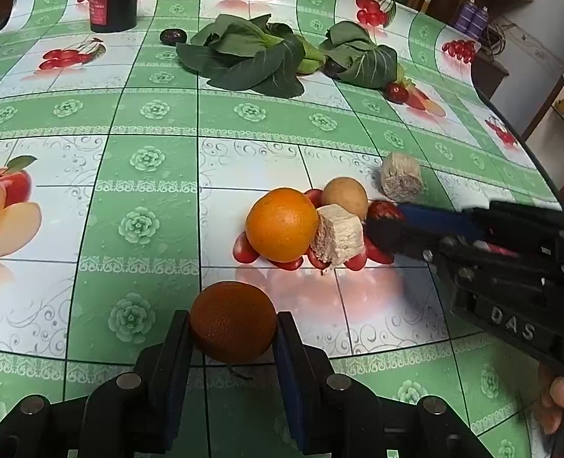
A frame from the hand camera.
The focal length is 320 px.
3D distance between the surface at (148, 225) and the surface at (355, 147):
16.1 cm
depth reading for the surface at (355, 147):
23.7 cm
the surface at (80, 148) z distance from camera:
16.8 cm
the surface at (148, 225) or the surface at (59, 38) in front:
The surface at (148, 225)
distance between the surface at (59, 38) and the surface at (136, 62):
13.7 cm
